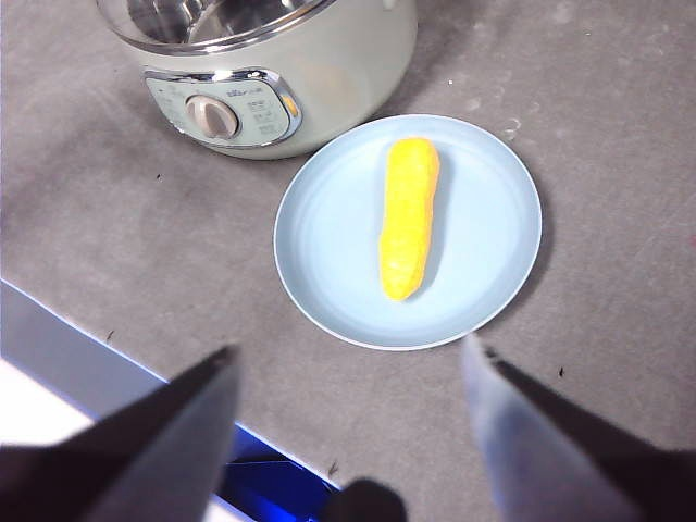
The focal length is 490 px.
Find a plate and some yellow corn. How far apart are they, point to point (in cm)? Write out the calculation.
Plate: pixel (486, 220), depth ≈ 37.4 cm
Yellow corn: pixel (411, 162), depth ≈ 37.0 cm
Gap across the image ≈ 7.2 cm
Depth gap = 37.4 - 37.0 = 0.4 cm
Total distance = sqrt(gap across the image^2 + depth gap^2) = sqrt(7.2^2 + 0.4^2) = 7.2 cm
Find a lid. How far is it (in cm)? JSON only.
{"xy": [185, 27], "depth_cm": 45.9}
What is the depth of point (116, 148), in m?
0.502
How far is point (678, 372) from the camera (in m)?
0.305
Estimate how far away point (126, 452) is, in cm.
7.6
